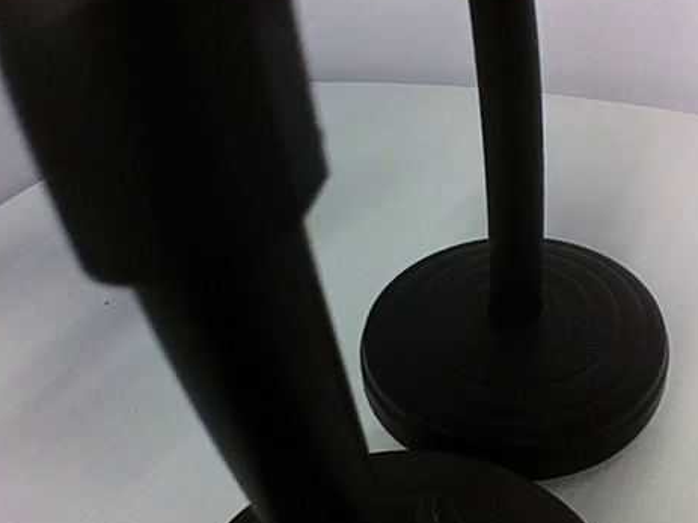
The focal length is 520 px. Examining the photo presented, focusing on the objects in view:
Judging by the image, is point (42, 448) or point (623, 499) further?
point (42, 448)

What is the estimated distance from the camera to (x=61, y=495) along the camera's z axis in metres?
0.158

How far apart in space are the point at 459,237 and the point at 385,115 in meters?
0.217

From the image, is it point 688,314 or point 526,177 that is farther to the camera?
point 688,314

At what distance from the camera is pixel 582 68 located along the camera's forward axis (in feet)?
1.347

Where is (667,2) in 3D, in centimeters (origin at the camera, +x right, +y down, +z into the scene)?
(25.5, -21.0, 32.7)

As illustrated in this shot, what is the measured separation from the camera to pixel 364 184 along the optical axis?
0.323m

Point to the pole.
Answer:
(281, 404)

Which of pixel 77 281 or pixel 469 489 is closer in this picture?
pixel 469 489

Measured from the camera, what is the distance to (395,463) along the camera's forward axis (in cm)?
12.6

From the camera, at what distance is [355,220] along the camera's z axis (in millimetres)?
287

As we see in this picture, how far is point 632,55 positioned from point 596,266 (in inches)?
11.66

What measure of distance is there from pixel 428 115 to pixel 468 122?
42 millimetres

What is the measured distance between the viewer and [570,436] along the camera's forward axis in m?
0.132

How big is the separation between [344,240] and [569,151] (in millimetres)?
164

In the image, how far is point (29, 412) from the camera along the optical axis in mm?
199

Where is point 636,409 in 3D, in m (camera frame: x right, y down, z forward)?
(0.086, 0.044, 0.135)

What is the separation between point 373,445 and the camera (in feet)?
0.521
